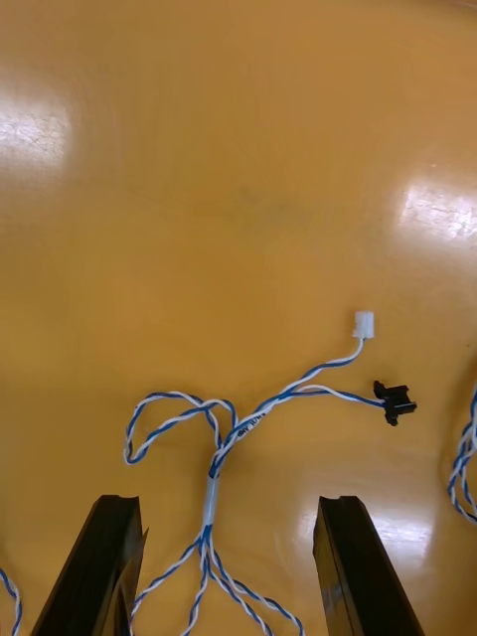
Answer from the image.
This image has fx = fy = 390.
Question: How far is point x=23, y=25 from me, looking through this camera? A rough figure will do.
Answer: About 11 centimetres

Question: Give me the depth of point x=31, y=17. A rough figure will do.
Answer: About 11 centimetres

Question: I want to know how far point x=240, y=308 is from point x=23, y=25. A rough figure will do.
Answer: About 10 centimetres

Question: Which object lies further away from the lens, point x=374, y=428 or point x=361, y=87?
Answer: Point x=374, y=428

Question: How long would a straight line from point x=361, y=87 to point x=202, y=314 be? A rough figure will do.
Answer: About 8 centimetres

